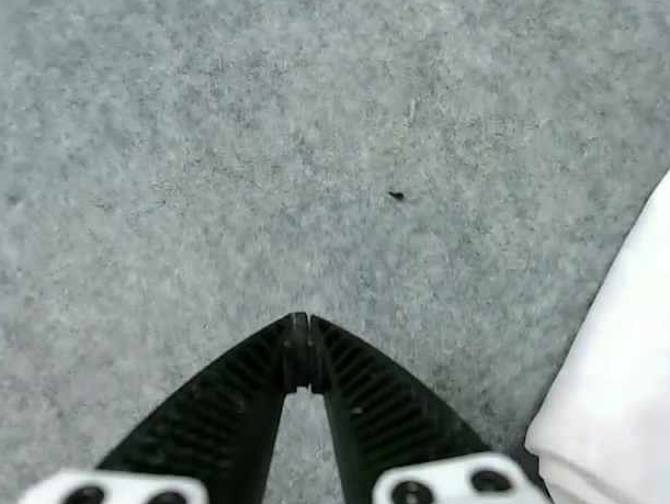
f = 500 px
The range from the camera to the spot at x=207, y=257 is 8.5 inches.
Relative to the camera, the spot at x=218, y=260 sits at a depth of 8.5 inches.
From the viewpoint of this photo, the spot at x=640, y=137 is 8.4 inches away.
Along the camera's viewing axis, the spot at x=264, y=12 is 9.1 inches out.
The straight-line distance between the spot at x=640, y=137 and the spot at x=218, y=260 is 7.4 inches.
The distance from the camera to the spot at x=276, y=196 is 8.6 inches.
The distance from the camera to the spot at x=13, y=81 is 9.2 inches.
